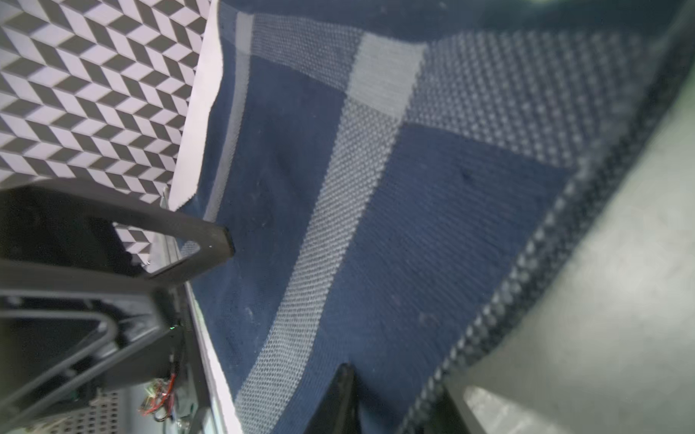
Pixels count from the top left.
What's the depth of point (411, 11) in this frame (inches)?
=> 3.1 inches.
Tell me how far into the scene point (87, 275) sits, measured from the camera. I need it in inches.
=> 3.3 inches.
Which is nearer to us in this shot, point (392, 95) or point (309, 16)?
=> Point (392, 95).
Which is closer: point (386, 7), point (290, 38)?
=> Point (386, 7).
